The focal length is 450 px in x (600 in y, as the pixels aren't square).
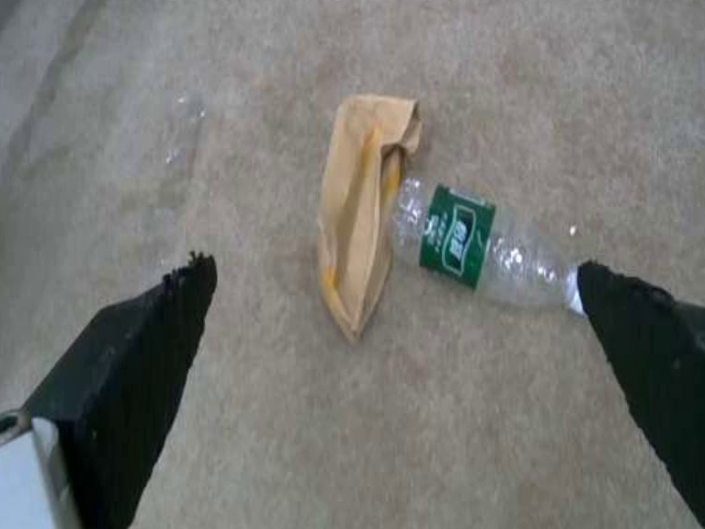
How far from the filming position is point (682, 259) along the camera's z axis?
38.7 cm

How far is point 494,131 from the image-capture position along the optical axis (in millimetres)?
480

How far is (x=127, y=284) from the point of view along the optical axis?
53.7 centimetres

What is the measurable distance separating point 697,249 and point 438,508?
28.5 cm

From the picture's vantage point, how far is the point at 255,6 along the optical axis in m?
0.650

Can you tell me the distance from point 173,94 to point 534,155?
481 millimetres

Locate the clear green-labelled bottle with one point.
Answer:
[473, 247]

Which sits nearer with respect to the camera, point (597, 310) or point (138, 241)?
point (597, 310)

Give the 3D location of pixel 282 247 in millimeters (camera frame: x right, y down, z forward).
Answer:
(-77, -13, 499)

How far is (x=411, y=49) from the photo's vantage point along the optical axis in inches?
21.64

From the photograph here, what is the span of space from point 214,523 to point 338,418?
0.136m

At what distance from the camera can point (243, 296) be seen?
49.1 centimetres

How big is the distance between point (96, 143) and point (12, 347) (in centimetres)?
22.7

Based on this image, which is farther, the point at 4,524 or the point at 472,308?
the point at 472,308

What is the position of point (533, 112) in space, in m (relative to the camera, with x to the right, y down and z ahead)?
(0.194, -0.122, 0.476)

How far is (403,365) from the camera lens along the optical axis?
419 mm

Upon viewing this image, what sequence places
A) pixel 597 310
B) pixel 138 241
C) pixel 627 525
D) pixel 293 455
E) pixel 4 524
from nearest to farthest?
pixel 4 524
pixel 597 310
pixel 627 525
pixel 293 455
pixel 138 241

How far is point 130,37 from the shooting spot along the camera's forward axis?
2.297 feet
